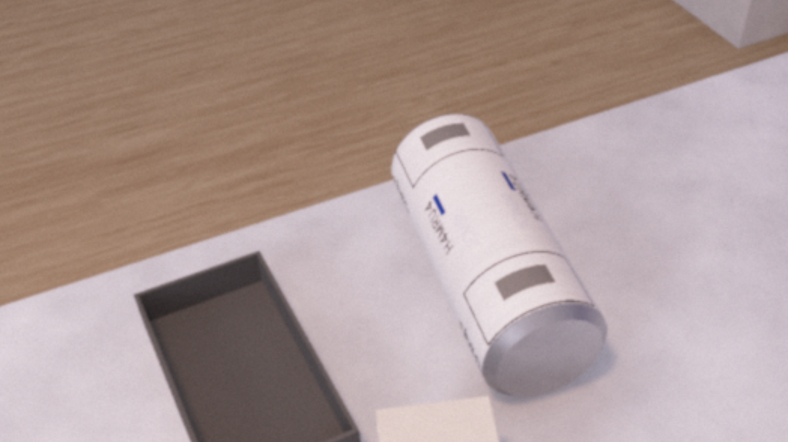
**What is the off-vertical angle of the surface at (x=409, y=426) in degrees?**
roughly 90 degrees

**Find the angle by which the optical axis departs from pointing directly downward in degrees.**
roughly 47 degrees

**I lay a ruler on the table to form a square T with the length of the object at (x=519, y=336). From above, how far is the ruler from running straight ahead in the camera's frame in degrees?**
roughly 74 degrees

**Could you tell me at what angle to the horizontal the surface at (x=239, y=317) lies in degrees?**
roughly 0 degrees

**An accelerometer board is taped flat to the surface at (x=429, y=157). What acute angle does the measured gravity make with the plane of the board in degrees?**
roughly 57 degrees

